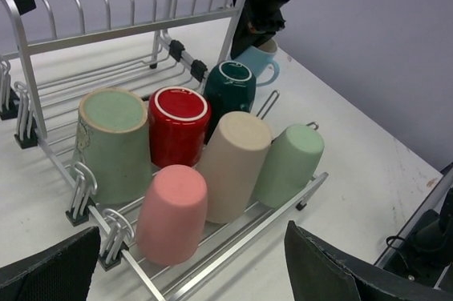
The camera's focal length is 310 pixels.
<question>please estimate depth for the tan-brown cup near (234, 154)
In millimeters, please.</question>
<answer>Its depth is about 329 millimeters.</answer>
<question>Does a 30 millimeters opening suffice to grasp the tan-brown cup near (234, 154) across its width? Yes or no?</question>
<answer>No</answer>
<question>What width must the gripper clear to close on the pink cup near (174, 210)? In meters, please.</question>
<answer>Close to 0.068 meters.</answer>
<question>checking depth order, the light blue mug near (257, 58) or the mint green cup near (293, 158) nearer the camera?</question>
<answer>That would be the mint green cup.</answer>
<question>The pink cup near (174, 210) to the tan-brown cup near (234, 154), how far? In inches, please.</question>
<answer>Just about 3.5 inches.</answer>
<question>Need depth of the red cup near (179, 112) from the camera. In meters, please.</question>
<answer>That's 0.396 meters.</answer>
